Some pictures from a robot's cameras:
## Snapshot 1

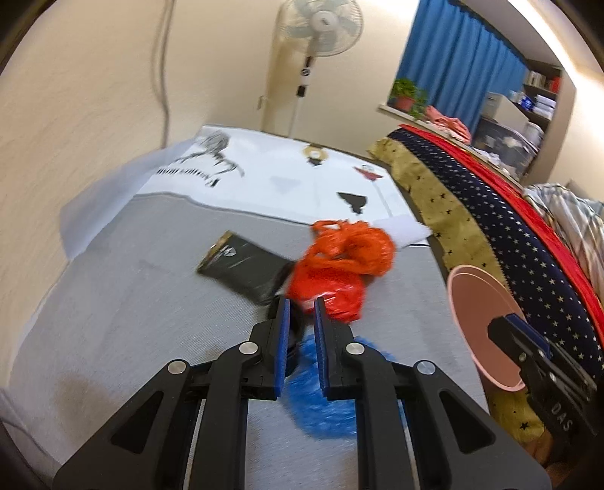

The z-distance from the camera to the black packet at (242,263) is 0.23 m.
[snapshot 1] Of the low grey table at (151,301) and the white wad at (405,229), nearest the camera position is the low grey table.
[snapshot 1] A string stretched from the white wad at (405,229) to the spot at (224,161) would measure 0.34 m.
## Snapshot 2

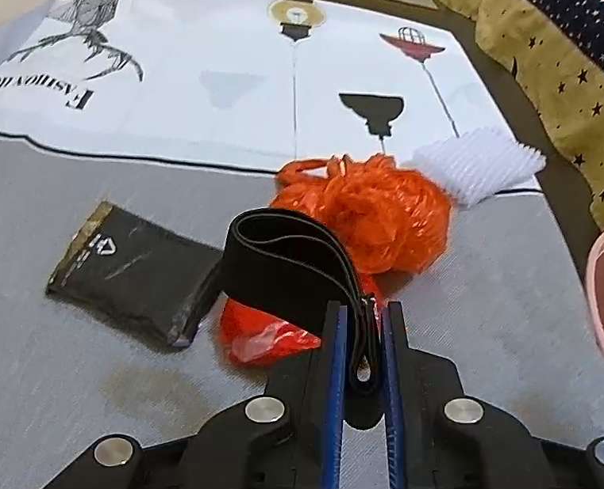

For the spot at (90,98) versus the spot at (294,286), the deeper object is the spot at (90,98).
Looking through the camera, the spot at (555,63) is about 0.65 m away.
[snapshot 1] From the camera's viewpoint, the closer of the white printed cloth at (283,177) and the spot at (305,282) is the spot at (305,282).
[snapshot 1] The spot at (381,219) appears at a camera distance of 0.37 m.
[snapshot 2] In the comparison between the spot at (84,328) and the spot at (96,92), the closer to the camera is the spot at (84,328).
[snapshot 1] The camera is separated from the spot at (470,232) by 0.47 m.
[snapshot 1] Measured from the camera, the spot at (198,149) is 0.44 m away.
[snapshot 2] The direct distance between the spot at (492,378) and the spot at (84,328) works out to 0.20 m.
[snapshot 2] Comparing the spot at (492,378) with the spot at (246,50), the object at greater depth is the spot at (246,50).
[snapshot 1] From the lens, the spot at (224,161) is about 0.40 m away.
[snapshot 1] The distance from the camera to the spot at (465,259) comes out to 0.48 m.
